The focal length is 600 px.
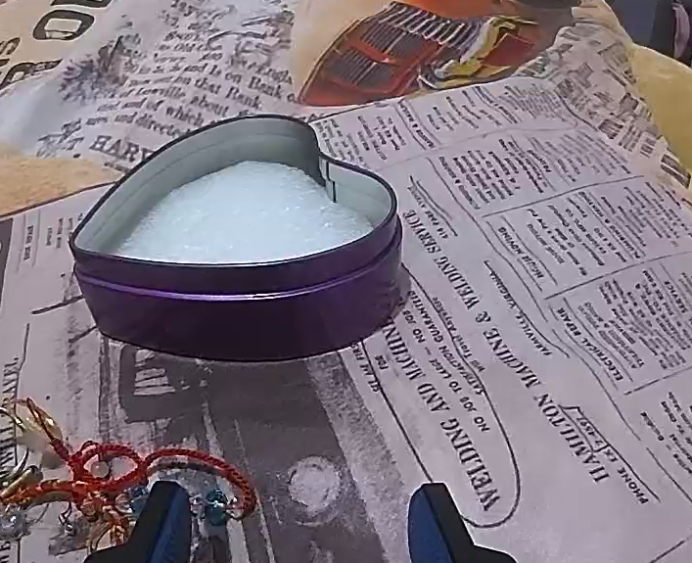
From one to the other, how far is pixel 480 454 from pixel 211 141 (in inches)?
6.01

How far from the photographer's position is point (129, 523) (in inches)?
5.18

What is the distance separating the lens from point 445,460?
5.59 inches

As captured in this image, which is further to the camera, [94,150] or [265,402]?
[94,150]

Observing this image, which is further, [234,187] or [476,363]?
[234,187]

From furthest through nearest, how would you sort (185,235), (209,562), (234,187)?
(234,187) > (185,235) > (209,562)

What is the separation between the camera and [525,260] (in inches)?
8.01

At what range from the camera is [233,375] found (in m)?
0.169

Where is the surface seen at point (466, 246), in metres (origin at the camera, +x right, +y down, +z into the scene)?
(0.043, -0.013, 0.213)

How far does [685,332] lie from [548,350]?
5.7cm

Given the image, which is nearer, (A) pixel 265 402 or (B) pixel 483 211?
(A) pixel 265 402

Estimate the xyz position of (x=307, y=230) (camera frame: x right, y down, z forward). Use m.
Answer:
(-0.012, -0.017, 0.197)

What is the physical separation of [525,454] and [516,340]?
0.046m

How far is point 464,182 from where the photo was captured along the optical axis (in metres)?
0.240

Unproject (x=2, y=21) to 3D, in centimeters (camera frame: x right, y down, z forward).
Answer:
(-22.3, -18.3, 33.3)

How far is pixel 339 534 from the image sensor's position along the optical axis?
12.9 centimetres

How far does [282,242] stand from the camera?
0.626 ft

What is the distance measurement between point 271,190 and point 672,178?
0.189 metres

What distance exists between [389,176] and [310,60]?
0.324ft

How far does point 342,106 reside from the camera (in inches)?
11.62

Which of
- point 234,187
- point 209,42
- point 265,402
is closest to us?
point 265,402

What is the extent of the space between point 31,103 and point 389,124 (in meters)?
0.176

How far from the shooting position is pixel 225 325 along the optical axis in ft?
0.545
